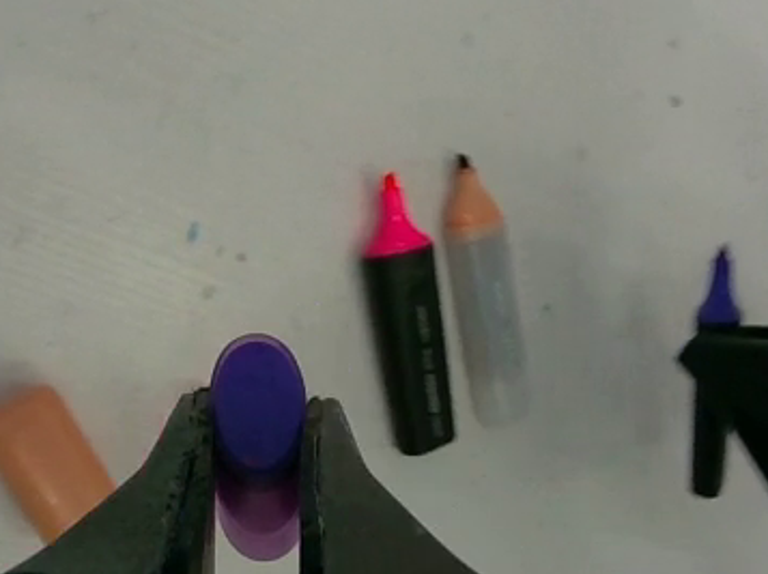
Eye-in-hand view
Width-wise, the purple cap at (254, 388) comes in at 1.4 centimetres.
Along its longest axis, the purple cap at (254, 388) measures 2.3 centimetres.
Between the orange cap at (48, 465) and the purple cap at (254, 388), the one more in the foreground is the purple cap.
